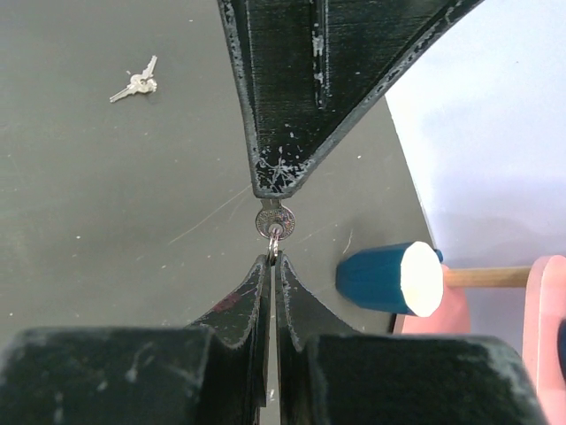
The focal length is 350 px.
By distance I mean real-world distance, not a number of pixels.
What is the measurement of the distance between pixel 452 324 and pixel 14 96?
0.635 meters

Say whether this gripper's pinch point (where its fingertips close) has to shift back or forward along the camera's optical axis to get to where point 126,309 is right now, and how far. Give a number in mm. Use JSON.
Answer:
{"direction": "forward", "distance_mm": 162}

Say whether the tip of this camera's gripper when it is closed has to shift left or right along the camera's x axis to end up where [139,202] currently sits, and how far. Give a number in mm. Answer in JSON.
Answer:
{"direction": "left", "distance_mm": 134}

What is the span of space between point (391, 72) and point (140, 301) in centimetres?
30.2

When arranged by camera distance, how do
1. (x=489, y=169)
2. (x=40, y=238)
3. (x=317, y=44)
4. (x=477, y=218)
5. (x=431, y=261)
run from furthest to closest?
(x=477, y=218), (x=489, y=169), (x=431, y=261), (x=40, y=238), (x=317, y=44)

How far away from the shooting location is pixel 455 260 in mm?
631

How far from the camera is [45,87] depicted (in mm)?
299

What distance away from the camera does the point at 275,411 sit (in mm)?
111

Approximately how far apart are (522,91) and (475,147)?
0.098 m

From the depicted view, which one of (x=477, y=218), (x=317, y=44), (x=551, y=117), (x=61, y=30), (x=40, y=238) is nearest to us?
(x=317, y=44)

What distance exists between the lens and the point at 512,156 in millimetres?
516

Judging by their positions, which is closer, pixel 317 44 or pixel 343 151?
pixel 317 44

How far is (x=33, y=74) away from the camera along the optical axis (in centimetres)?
29.5

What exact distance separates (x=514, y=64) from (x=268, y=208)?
528mm

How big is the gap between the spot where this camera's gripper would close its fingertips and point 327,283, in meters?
0.320

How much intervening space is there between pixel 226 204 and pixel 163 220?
74 millimetres

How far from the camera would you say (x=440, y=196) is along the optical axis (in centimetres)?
61.4

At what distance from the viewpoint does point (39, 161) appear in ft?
0.945

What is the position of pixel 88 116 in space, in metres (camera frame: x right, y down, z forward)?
(-0.179, -0.091, 0.316)

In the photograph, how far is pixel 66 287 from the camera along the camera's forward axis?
287 millimetres

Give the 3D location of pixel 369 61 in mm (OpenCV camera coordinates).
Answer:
(23, -41, 93)

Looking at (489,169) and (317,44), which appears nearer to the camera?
(317,44)

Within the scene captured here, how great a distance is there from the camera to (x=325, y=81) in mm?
97

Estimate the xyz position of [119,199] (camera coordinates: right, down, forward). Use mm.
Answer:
(-152, -15, 321)

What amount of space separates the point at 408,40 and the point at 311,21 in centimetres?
2.5

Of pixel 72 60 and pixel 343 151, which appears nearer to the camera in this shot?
pixel 72 60

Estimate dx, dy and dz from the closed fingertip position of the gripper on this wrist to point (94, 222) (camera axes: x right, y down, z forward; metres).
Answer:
(-0.164, -0.014, 0.157)
